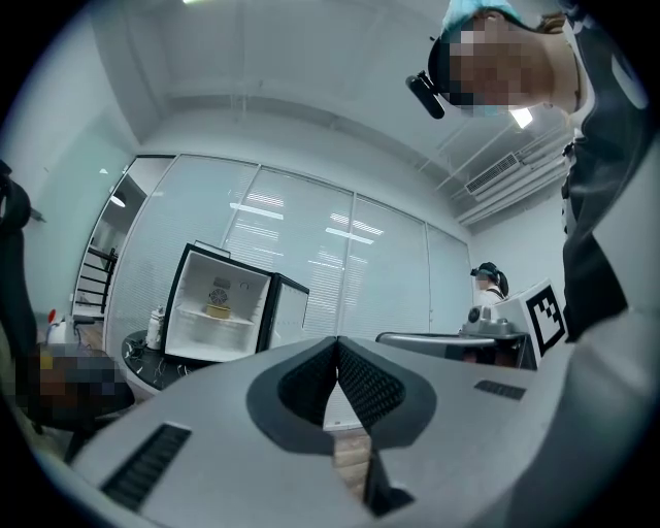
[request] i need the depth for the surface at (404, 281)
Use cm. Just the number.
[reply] 159.1
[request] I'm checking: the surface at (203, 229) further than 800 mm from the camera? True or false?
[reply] true
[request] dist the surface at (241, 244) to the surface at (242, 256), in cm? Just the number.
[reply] 10.2
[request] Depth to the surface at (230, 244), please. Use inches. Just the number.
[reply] 45.8
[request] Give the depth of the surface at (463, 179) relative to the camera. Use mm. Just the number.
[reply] 2033
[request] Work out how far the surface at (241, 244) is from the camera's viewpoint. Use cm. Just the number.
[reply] 119.4
